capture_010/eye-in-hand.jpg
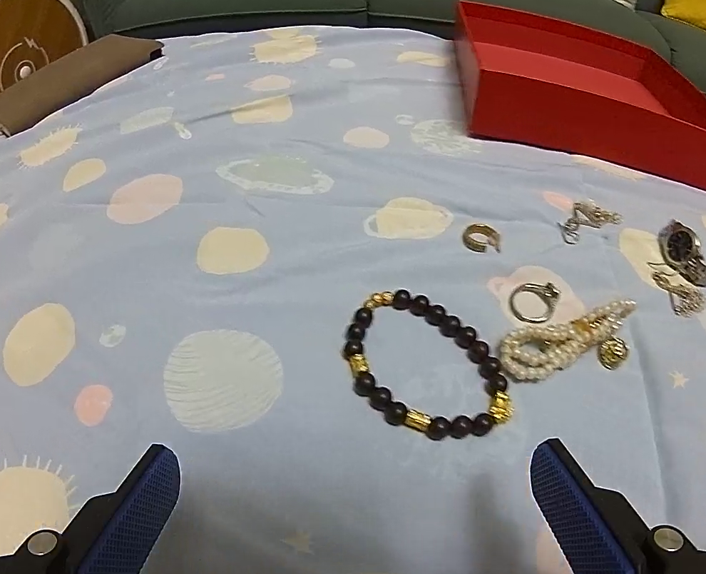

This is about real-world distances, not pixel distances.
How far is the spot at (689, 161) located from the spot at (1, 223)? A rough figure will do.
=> roughly 0.50m
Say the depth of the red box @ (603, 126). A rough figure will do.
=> roughly 0.25m
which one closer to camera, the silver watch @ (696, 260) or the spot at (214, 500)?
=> the spot at (214, 500)
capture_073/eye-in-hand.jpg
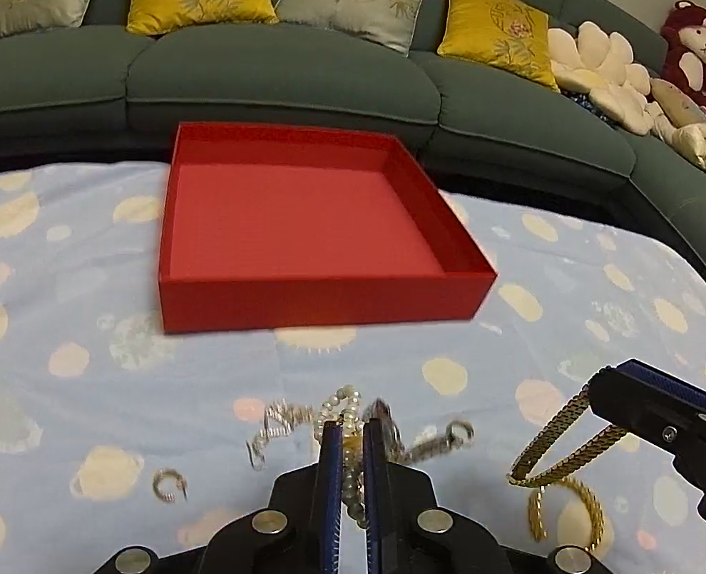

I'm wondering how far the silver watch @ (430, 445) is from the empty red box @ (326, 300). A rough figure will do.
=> roughly 0.11m
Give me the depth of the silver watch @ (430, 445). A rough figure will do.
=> roughly 0.25m
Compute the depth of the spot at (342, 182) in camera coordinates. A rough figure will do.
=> roughly 0.48m
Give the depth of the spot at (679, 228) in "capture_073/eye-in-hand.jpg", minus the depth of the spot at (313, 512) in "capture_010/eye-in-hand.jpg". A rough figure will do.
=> 0.83m
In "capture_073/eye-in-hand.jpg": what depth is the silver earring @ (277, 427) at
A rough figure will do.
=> roughly 0.25m
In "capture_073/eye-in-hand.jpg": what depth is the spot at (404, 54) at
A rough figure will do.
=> roughly 1.18m
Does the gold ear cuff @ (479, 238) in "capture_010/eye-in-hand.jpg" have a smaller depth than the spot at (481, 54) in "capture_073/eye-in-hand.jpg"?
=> yes
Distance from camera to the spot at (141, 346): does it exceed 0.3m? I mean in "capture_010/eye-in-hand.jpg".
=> no
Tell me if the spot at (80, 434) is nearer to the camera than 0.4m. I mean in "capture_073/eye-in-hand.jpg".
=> yes
